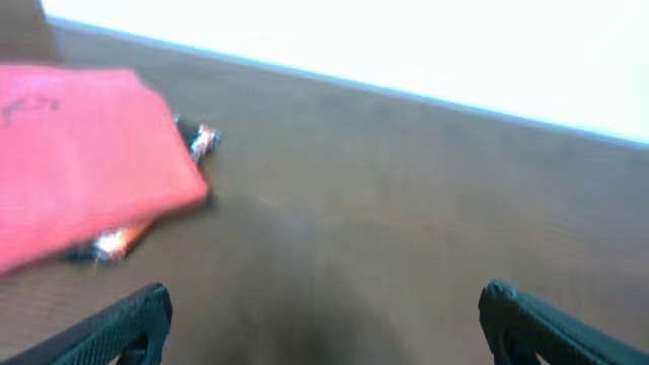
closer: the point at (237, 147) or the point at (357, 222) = the point at (357, 222)
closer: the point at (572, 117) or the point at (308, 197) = the point at (308, 197)
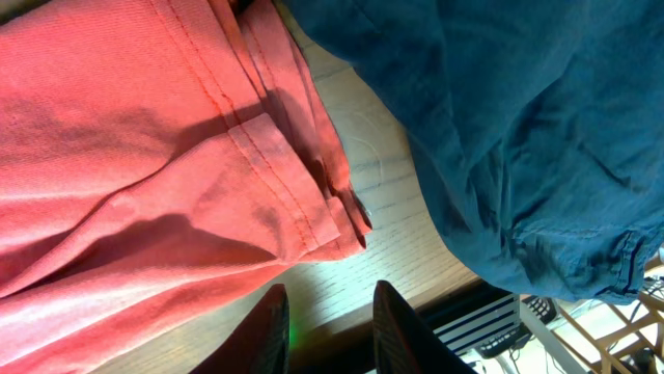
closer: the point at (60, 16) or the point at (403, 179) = the point at (60, 16)
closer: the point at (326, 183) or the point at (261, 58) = the point at (261, 58)
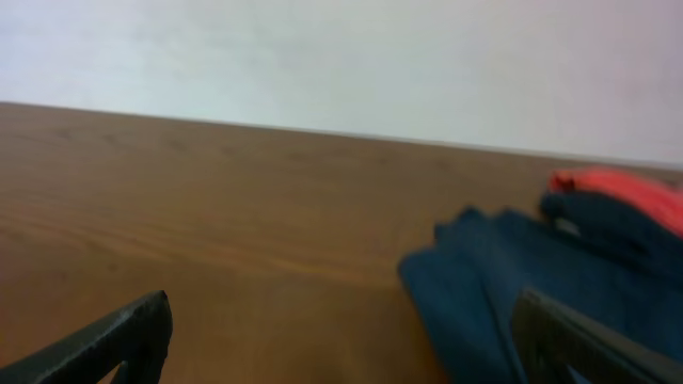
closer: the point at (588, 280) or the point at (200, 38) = the point at (588, 280)
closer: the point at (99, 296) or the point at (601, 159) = the point at (99, 296)
